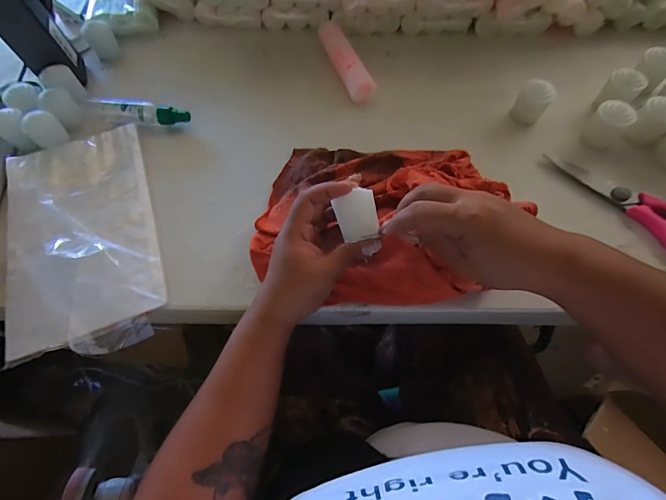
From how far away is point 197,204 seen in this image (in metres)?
0.417

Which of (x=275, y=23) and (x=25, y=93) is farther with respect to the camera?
(x=275, y=23)

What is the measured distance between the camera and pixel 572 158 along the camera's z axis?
0.421m

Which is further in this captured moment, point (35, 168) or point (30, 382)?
point (30, 382)

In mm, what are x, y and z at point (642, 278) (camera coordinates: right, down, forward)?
(211, 19, 243)

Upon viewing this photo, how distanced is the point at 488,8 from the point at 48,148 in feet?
2.018

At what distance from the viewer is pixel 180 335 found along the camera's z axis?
0.887m

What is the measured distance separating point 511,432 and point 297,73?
21.19 inches

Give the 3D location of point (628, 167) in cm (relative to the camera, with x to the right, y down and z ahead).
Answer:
(33.8, -9.4, 40.8)

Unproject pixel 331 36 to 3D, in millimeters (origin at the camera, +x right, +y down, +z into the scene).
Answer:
(-3, -299, 500)

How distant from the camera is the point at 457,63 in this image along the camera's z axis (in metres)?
0.517

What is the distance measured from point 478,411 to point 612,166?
0.322 meters

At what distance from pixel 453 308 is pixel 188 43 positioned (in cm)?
55.1

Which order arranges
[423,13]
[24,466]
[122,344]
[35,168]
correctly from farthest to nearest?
1. [24,466]
2. [423,13]
3. [35,168]
4. [122,344]

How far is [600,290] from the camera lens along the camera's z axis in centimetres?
24.3

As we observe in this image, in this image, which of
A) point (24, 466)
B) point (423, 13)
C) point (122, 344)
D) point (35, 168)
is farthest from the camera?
point (24, 466)

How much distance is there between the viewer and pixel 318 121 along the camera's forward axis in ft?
1.548

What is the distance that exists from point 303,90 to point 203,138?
154 millimetres

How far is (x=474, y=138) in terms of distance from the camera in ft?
1.469

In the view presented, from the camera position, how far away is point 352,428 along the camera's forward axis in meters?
0.436

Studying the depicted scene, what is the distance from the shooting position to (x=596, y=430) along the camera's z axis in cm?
73.3

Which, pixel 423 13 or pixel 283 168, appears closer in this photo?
pixel 283 168

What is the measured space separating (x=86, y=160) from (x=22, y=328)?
21.0 cm
